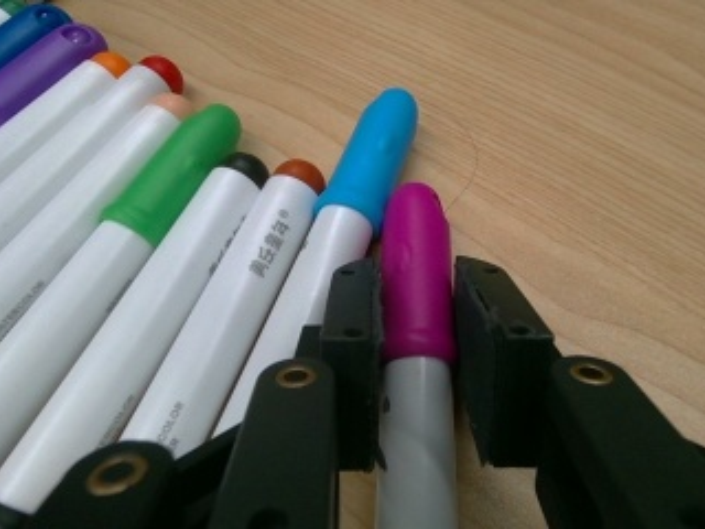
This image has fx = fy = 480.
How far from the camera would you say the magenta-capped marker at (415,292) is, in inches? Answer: The depth is 3.4 in.
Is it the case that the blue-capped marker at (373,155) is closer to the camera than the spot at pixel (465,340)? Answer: no
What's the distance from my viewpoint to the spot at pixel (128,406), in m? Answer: Its depth is about 0.097 m.
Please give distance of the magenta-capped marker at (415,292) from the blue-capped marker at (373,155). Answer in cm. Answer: Close to 3.8 cm.
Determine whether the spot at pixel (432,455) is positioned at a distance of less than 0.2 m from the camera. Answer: yes
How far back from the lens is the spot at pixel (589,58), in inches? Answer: I'd estimate 6.5 in.
